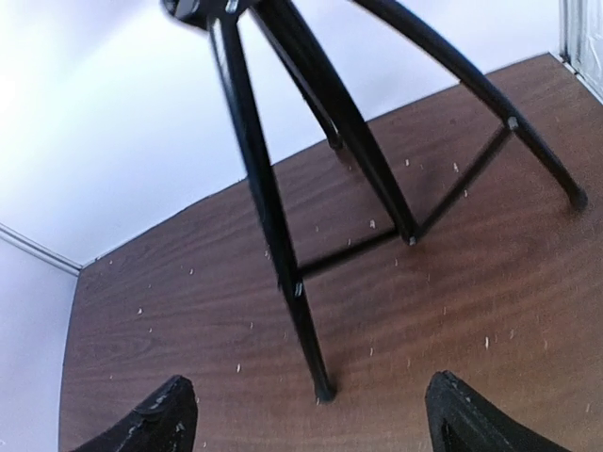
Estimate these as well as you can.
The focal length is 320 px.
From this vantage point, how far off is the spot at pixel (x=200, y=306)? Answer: 418 millimetres
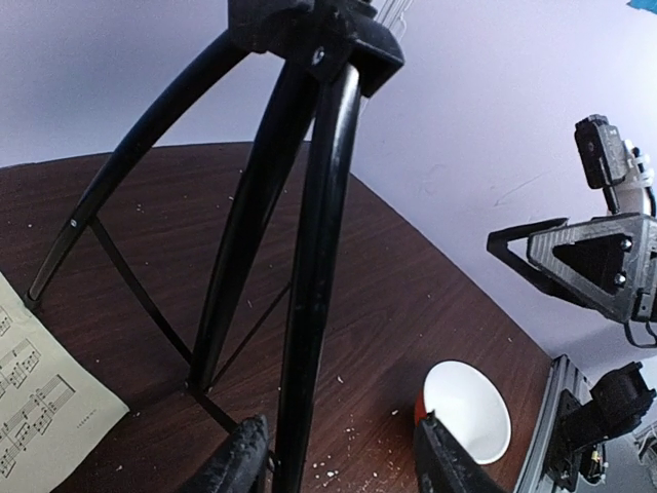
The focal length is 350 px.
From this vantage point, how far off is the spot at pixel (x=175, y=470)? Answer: 204 millimetres
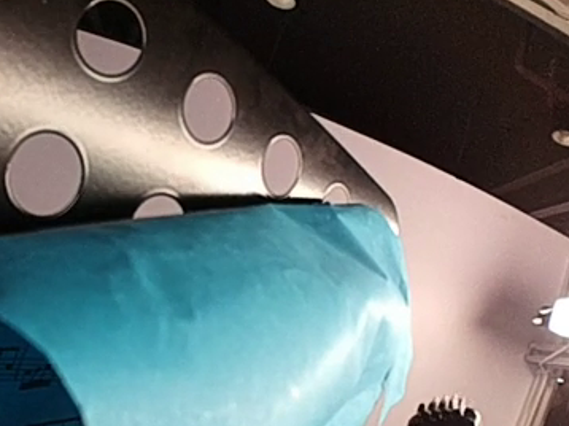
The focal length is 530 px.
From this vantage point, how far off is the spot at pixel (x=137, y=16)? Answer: 146 millimetres
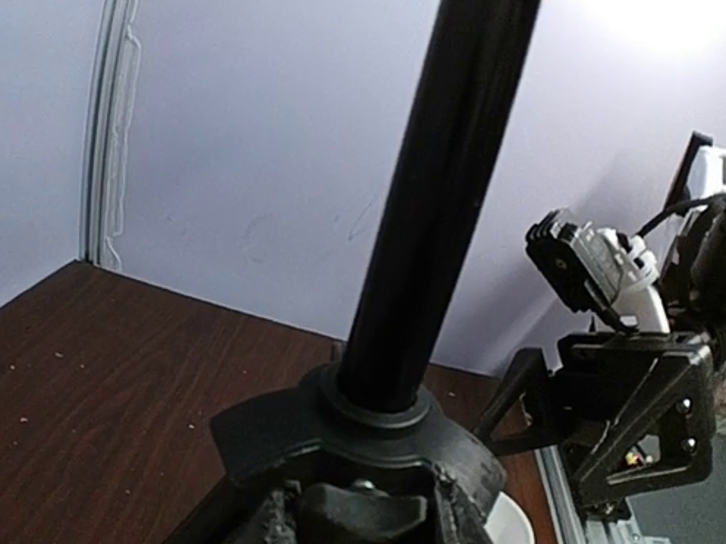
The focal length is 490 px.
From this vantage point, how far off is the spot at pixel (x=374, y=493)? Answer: 88 millimetres
